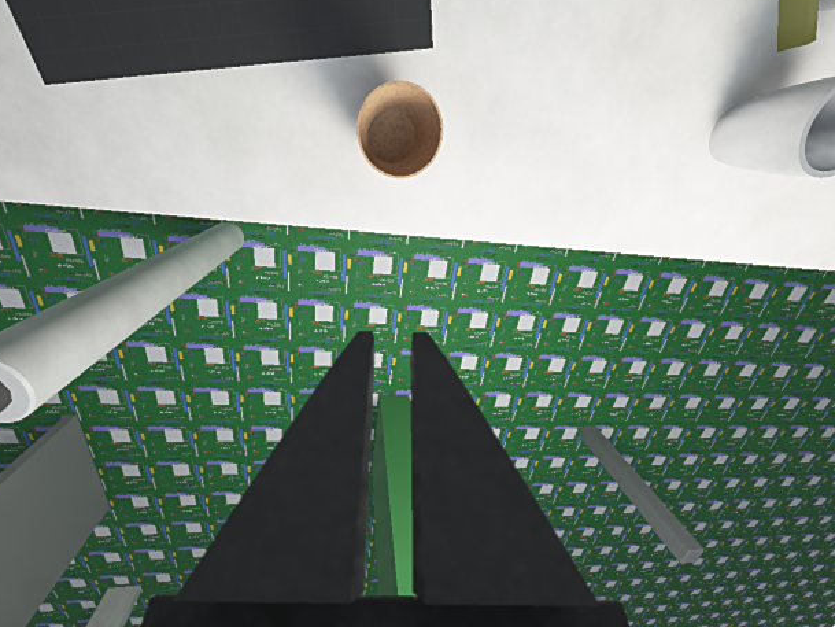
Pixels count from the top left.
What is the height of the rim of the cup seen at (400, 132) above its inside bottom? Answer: 7 cm
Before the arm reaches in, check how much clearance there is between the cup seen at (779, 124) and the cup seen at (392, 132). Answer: 29 cm
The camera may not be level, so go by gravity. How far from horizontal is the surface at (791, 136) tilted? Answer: 89°
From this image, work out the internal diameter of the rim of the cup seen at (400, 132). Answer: 6 cm
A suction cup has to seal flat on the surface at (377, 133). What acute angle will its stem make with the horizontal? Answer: 90°
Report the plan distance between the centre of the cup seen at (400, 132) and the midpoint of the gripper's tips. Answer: 8 cm
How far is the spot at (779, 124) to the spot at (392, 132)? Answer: 33 cm
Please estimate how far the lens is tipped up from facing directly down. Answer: 28°
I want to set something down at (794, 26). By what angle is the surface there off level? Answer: 90°
